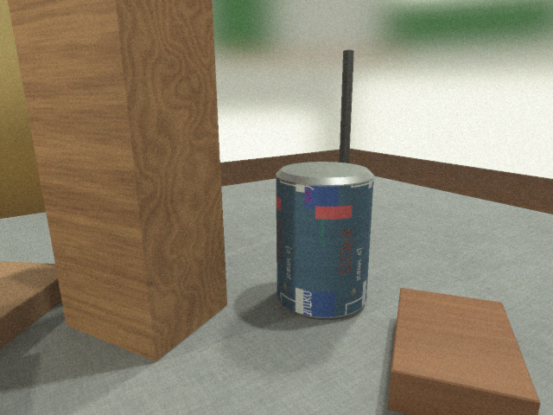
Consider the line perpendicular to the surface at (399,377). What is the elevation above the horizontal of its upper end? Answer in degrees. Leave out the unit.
2

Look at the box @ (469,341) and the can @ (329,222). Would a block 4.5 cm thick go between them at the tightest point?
No.

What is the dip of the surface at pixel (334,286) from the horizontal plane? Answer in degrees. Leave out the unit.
90

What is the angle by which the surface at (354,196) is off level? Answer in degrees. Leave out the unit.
90

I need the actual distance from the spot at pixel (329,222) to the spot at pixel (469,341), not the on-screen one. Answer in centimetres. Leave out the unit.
11.0

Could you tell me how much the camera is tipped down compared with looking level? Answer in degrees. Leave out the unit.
16

